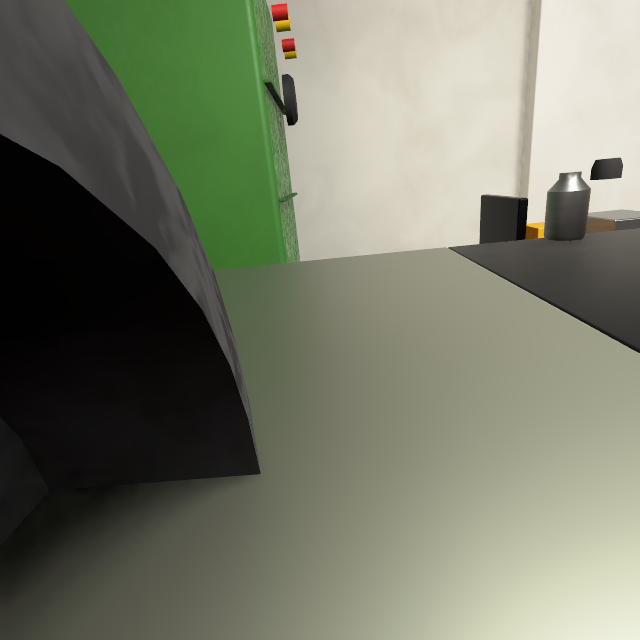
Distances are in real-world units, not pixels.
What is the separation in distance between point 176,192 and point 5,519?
20.8 cm

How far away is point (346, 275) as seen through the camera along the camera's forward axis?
74.5 centimetres

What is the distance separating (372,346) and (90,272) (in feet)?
1.05

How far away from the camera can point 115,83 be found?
151 millimetres

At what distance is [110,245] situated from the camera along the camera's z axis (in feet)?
0.41

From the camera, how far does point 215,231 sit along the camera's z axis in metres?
1.73

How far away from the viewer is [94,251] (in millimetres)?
130

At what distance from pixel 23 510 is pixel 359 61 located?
8.809 feet

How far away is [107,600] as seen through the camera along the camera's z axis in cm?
18.4

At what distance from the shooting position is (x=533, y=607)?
163 millimetres

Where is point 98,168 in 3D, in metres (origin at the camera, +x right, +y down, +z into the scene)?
(-0.060, -0.041, 0.107)

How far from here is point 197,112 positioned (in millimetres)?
1575

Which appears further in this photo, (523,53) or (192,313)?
(523,53)

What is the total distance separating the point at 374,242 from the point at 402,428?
2.49 metres

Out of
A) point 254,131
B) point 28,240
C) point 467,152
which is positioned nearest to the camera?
point 28,240

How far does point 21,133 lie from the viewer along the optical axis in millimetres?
78

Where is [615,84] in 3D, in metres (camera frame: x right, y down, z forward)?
(1.678, -1.337, 2.256)

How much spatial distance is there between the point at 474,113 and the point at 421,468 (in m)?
2.70

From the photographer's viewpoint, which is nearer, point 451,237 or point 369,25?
point 369,25

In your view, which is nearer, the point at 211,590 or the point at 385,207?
the point at 211,590

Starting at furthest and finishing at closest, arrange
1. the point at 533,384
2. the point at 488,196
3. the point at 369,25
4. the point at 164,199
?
the point at 369,25 > the point at 488,196 > the point at 533,384 > the point at 164,199

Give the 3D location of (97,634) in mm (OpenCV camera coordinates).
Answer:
(-95, 135, 170)

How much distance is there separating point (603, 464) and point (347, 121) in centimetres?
256.1
